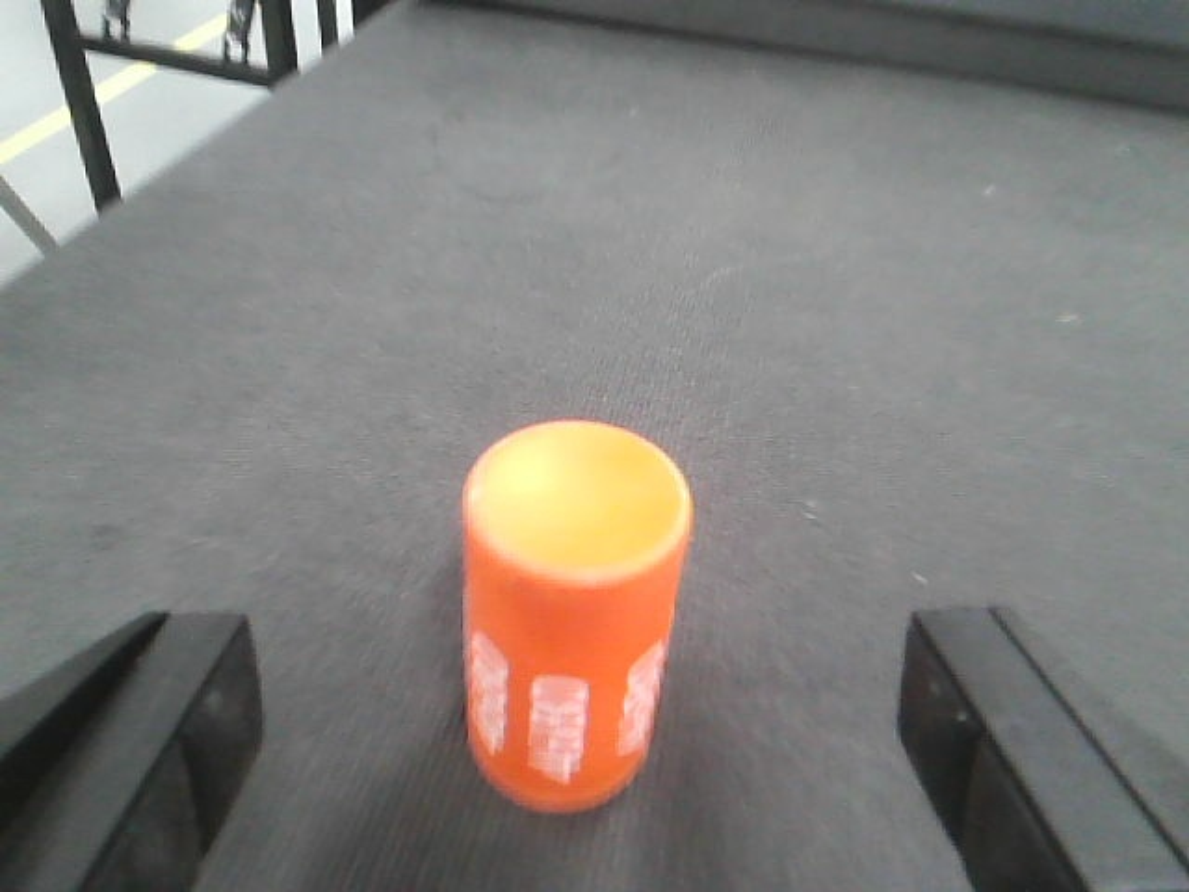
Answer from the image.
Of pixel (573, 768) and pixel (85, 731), pixel (85, 731) is higher.
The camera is 20.1 cm above the tabletop.
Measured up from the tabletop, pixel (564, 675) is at 5.3 cm.
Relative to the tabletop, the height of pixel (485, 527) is 7.8 cm.
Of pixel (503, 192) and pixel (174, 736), pixel (174, 736) is higher.
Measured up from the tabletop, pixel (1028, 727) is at 12.5 cm.
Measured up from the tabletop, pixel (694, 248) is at 0.0 cm.
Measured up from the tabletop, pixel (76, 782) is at 11.7 cm.
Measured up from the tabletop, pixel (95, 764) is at 11.6 cm.
